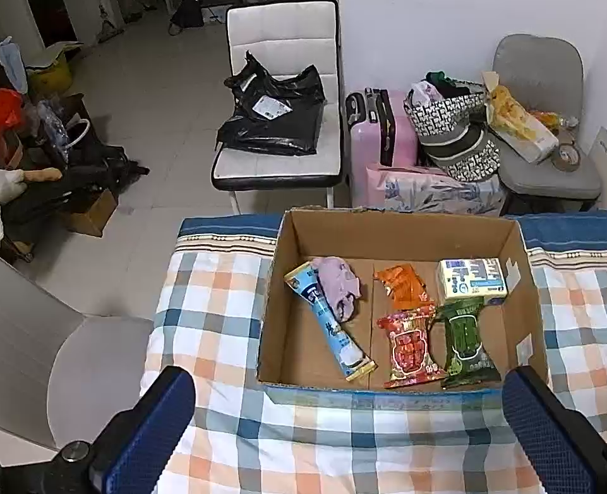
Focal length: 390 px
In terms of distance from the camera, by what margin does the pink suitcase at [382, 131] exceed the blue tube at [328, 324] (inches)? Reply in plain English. 28.2 inches behind.
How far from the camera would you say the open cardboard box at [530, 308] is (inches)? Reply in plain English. About 17.2 inches.
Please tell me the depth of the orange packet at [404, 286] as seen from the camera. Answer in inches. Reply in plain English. Depth: 20.4 inches.
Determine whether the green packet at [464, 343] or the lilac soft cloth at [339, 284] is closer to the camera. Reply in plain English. It looks like the green packet is nearer.
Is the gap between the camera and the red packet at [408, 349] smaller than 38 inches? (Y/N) Y.
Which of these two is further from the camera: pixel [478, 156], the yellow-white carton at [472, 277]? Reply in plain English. The farther one is pixel [478, 156].
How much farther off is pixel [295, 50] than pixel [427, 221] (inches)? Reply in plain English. 29.3 inches behind.
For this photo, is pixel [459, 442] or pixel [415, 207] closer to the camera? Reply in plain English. Pixel [459, 442], it seems.
